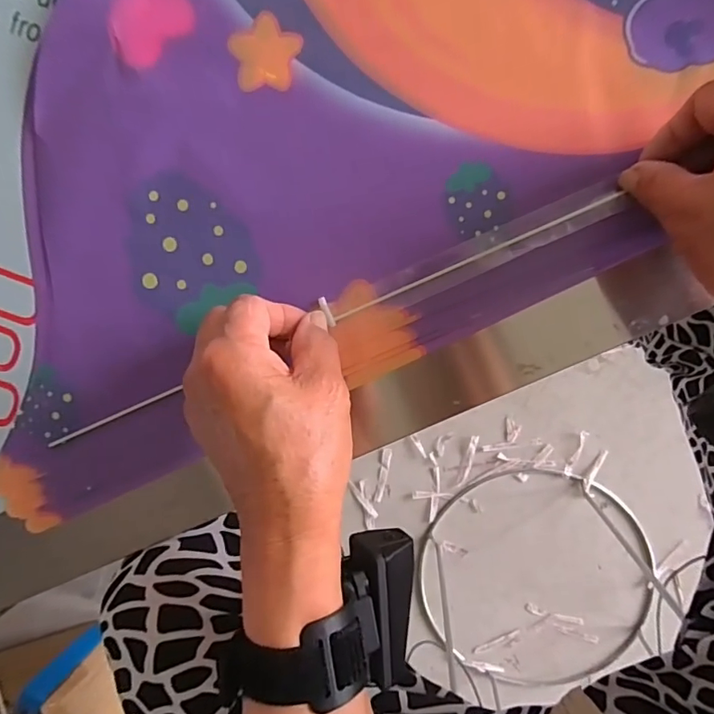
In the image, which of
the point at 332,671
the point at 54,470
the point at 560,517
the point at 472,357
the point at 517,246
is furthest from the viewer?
the point at 560,517

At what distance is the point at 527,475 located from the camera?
73.3 cm

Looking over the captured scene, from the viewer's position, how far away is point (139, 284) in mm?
288

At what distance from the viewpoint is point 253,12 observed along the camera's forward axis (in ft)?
0.854

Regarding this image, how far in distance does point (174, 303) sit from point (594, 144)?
0.241 metres

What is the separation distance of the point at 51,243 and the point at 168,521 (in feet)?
0.768

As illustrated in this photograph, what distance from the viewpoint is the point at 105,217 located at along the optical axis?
283mm

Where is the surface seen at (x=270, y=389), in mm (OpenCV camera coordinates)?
(-35, 14, 207)

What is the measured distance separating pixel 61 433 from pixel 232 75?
0.227 m

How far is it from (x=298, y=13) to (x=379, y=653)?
1.071 ft

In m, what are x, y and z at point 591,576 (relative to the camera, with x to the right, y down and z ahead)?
(0.356, 0.332, 0.730)

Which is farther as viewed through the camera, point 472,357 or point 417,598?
point 417,598

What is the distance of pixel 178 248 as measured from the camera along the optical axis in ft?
0.928

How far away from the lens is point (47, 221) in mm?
287

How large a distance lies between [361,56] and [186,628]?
0.321 m

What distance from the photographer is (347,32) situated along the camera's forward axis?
258 mm

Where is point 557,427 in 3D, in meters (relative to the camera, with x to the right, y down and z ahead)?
(0.297, 0.105, 0.716)

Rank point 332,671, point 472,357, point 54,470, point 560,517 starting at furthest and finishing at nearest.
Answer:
1. point 560,517
2. point 472,357
3. point 54,470
4. point 332,671

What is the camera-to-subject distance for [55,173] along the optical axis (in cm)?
28.4

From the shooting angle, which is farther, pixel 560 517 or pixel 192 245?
pixel 560 517

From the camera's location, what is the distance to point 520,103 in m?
0.249

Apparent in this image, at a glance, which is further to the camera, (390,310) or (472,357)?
(472,357)

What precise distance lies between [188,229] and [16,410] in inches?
5.94
